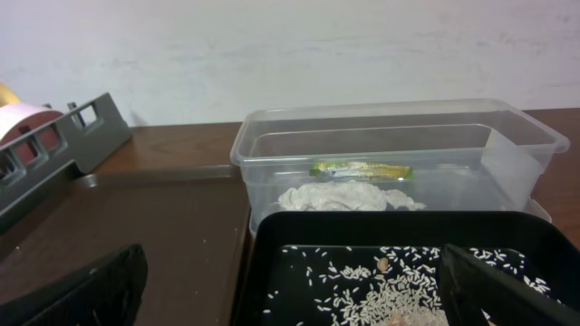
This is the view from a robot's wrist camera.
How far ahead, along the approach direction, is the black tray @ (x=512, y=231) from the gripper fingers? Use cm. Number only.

15.9

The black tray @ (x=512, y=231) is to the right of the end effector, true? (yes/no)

yes

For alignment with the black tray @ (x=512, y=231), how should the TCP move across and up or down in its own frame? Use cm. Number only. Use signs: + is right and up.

21.8, -10.8

